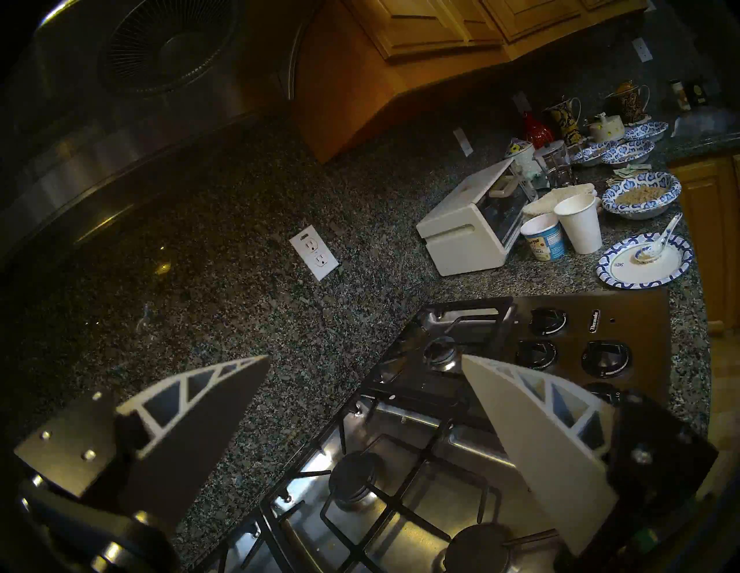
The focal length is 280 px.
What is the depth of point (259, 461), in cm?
51.3
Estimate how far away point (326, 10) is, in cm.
42.0
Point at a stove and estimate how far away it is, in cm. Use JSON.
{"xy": [409, 484], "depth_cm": 35.2}
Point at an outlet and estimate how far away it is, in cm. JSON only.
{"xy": [309, 245], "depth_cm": 63.1}
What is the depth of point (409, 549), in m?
0.28
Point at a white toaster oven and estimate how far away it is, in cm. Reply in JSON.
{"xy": [471, 231], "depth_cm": 70.0}
